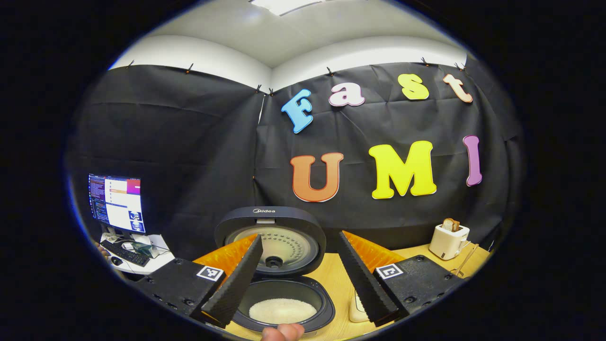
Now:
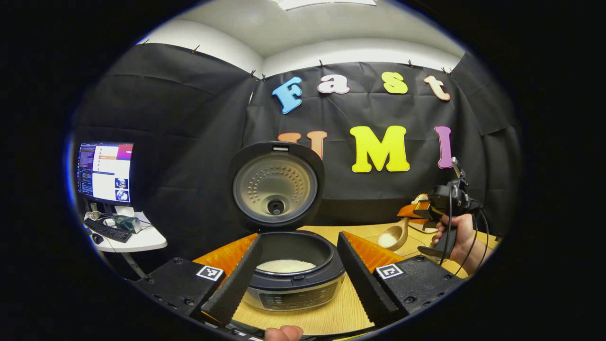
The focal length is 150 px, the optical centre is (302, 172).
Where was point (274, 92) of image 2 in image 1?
[283, 108]
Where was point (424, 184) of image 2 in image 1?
[451, 207]
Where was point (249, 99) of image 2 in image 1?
[258, 118]
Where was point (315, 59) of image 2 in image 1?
[323, 67]
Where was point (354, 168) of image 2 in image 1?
[374, 195]
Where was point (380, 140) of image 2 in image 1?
[404, 160]
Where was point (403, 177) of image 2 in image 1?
[428, 201]
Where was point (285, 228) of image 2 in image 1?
[286, 276]
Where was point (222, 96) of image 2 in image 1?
[228, 118]
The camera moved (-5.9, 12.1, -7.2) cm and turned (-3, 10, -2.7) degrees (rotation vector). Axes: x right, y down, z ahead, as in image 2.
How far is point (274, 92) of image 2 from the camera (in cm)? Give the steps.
Match in image 1: (283, 108)
Lens distortion: too large to triangulate
Depth ≈ 100.3 cm
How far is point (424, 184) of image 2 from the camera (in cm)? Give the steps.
Match in image 1: (451, 207)
Lens distortion: too large to triangulate
Depth ≈ 62.9 cm
